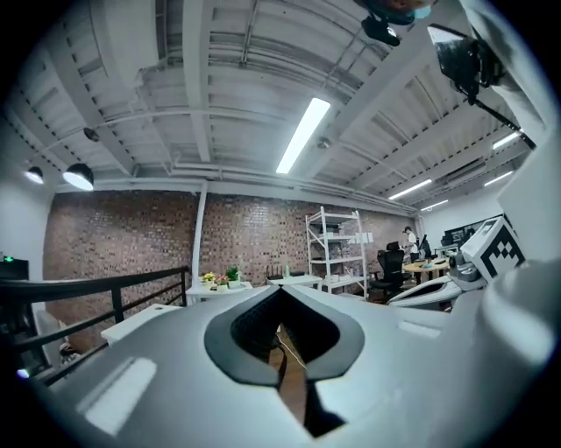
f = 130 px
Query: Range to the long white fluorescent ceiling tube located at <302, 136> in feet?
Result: 4.3
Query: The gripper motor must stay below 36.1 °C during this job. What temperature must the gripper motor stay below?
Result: 36.1 °C
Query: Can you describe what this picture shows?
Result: It is a fisheye view of a workshop-like room with a brick wall, a white beamed ceiling, white shelving, tables and a dark gripper in the foreground.
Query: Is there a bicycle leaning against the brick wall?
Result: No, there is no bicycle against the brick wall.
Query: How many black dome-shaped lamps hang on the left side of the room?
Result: Two black dome-shaped lamps hang on the left.
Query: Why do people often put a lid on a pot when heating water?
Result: A lid keeps the heat in, so the water boils sooner.
